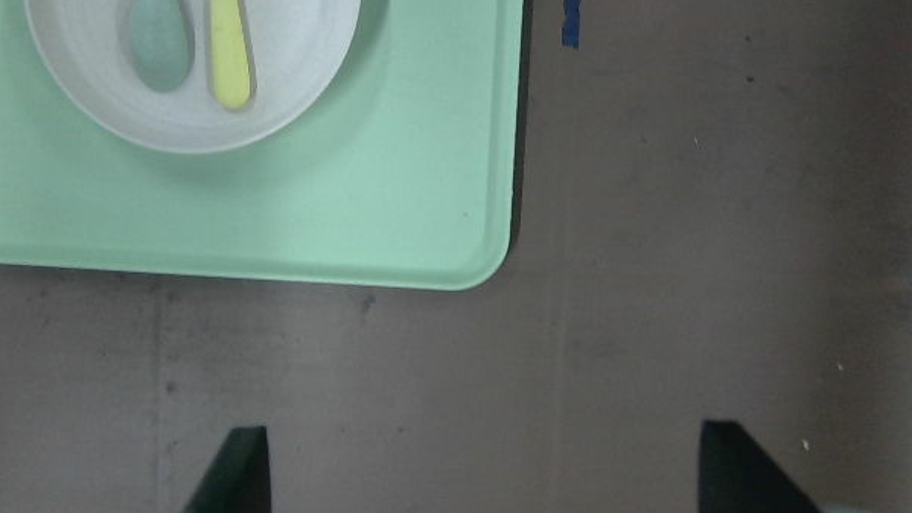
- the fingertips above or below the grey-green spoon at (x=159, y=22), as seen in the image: below
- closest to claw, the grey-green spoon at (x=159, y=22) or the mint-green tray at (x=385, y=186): mint-green tray
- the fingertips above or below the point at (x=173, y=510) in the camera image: above
